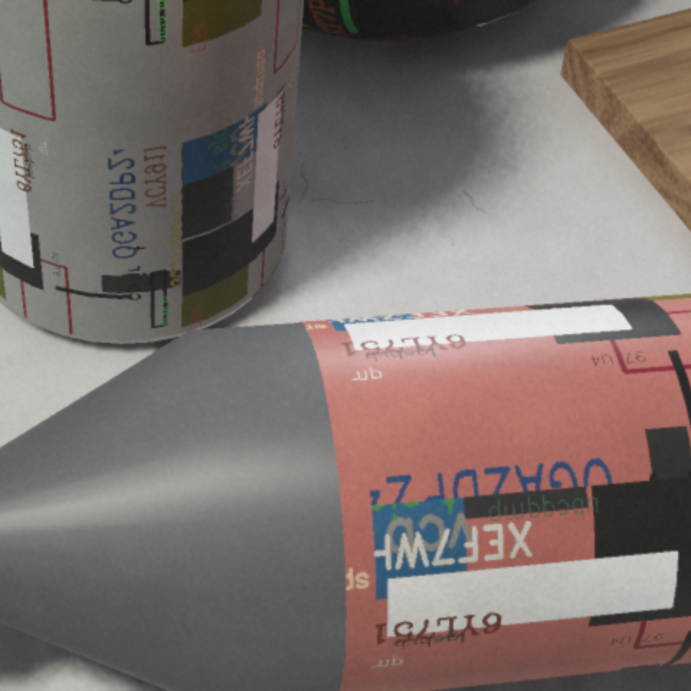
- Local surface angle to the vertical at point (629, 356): 87°
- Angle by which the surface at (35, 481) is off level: 29°
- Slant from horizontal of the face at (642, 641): 89°
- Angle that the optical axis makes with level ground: 49°
